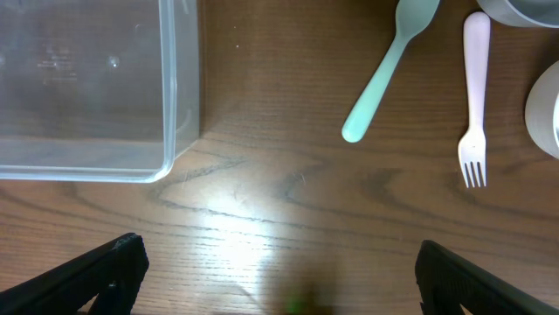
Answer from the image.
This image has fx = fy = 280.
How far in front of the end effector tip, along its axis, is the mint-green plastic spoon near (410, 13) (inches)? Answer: 8.2 in
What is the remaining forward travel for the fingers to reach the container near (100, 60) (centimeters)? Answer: 21.9 cm
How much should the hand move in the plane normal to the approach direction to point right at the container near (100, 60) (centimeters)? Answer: Left 17.7 cm, then up 4.2 cm
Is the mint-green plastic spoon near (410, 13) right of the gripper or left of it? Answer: Right
